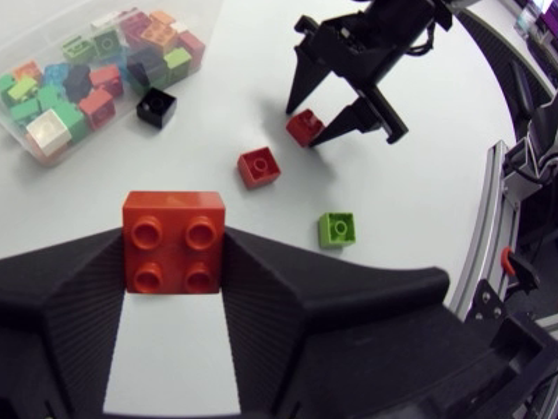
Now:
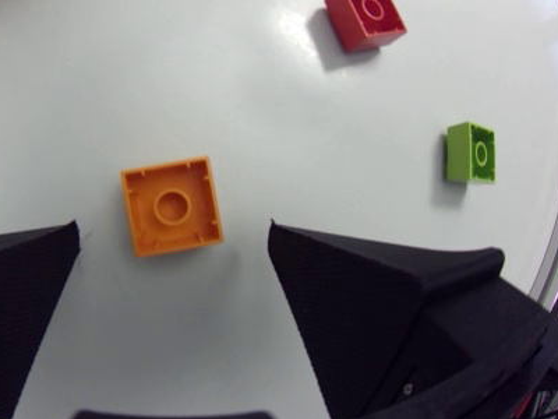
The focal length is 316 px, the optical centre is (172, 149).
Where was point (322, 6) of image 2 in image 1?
[236, 165]
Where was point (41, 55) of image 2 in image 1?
[93, 199]
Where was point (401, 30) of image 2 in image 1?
[277, 173]
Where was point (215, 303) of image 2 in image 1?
[187, 316]
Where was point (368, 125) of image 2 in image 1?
[262, 224]
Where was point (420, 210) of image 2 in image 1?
hidden
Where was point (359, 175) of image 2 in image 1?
hidden
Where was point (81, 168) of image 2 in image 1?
hidden
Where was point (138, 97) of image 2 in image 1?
hidden
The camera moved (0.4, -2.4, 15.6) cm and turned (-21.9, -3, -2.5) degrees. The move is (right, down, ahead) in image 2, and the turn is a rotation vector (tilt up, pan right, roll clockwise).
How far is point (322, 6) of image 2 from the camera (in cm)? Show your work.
In image 1: (236, 165)
Lens distortion: too large to triangulate
Depth by eye ≈ 14.2 cm
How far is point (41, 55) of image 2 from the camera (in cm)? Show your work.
In image 1: (93, 199)
Lens distortion: too large to triangulate
Depth by eye ≈ 13.9 cm
